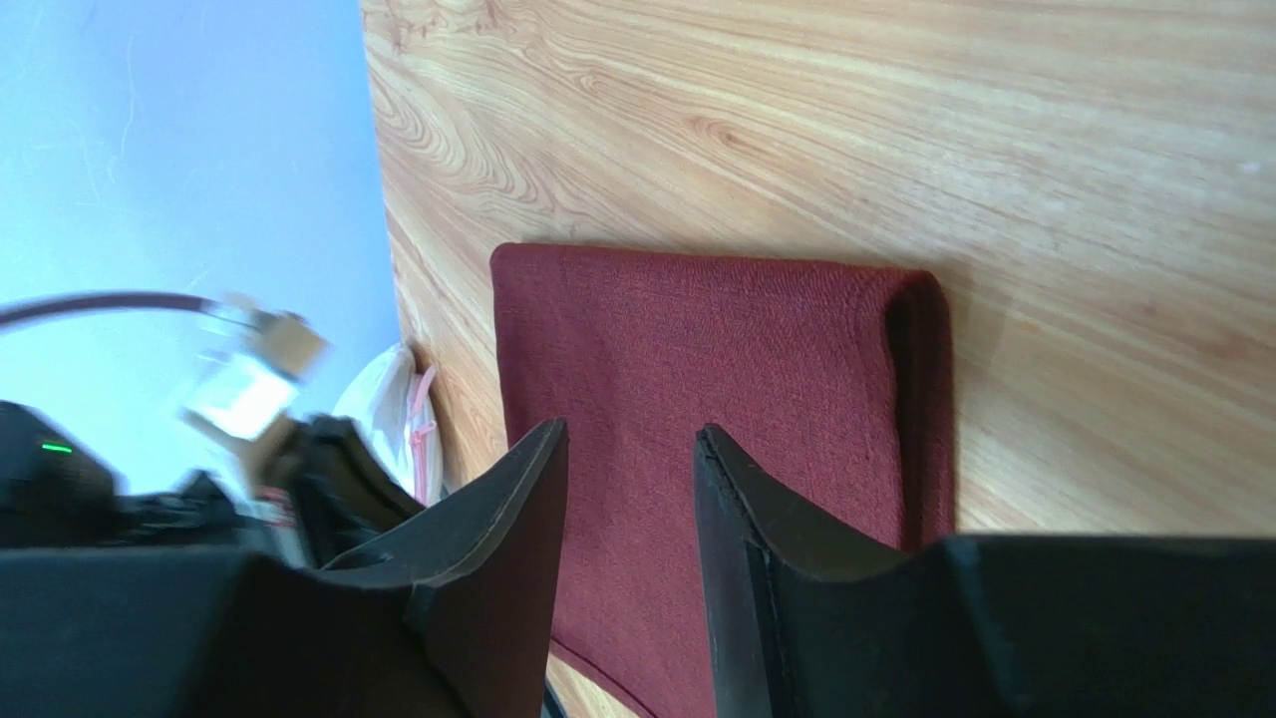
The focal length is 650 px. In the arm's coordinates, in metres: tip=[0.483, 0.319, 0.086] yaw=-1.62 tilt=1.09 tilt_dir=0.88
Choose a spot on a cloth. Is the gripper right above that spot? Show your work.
Cloth: at (791, 350)
Where the gripper would land: (805, 380)
Gap right in the picture ≈ -0.005 m
Gap up in the picture ≈ 0.007 m
Picture right, in the arm's axes = (cos(yaw), sin(yaw)) = (cos(-1.62), sin(-1.62)) = (-0.049, -0.999)
Picture up, in the arm's axes = (-sin(yaw), cos(yaw)) = (0.999, -0.049)
Move = gap right × picture right + gap up × picture up = -0.005 × (-0.049, -0.999) + 0.007 × (0.999, -0.049) = (0.007, 0.005) m
Goal = tip + move = (0.483, 0.319) + (0.007, 0.005) = (0.490, 0.324) m
Distance to move = √(0.007² + 0.005²) = 0.009 m
Lined up (within 0.02 m)? 0.009 < 0.02, so yes
